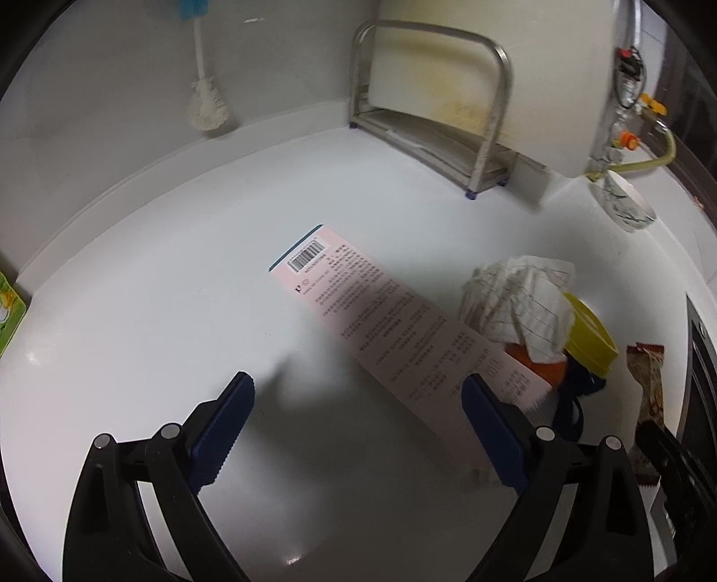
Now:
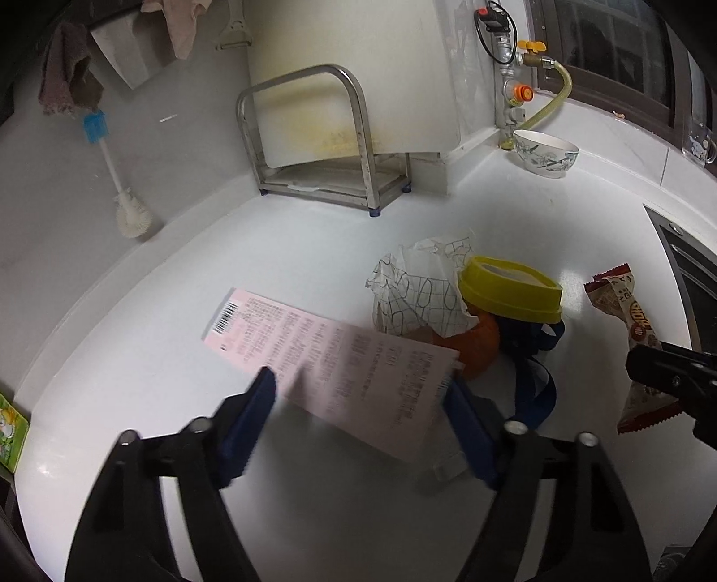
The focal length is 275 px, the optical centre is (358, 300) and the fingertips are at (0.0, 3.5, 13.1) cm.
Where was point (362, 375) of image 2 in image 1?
[457, 373]
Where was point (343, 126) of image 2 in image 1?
[475, 101]
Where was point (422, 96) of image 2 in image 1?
[569, 116]
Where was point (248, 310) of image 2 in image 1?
[336, 257]
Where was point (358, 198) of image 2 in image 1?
[460, 174]
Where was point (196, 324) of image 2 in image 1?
[266, 250]
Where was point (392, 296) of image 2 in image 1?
[506, 306]
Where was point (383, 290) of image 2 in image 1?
[492, 294]
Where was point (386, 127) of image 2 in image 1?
[520, 123]
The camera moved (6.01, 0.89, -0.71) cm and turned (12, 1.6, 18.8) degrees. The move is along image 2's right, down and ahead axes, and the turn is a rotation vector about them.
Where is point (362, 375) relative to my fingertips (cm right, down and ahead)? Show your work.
In image 1: (457, 373)
Lens distortion: too large to triangulate
Estimated depth ≈ 13.2 cm
Right of the camera = (x − centre x) × depth ÷ focal length = (362 − 358) × 13.2 ÷ 275 = 0.2 cm
Down from the camera = (y − centre y) × depth ÷ focal length = (375 − 300) × 13.2 ÷ 275 = 3.6 cm
From the fingertips = (right, down, depth) − fingertips = (0.2, 3.6, 13.2) − (0.0, 3.5, 13.1) = (0.2, 0.1, 0.1) cm
If I closed now, would that point be between the fingertips? yes
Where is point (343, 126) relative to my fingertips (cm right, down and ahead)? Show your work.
In image 1: (475, 101)
Lens distortion: too large to triangulate
Estimated depth ≈ 23.2 cm
Right of the camera ≈ -1.5 cm
Down from the camera ≈ -17.2 cm
From the fingertips = (right, down, depth) − fingertips = (-1.5, -17.2, 23.2) − (0.0, 3.5, 13.1) = (-1.5, -20.7, 10.1) cm
If I closed now, would that point be between the fingertips? no
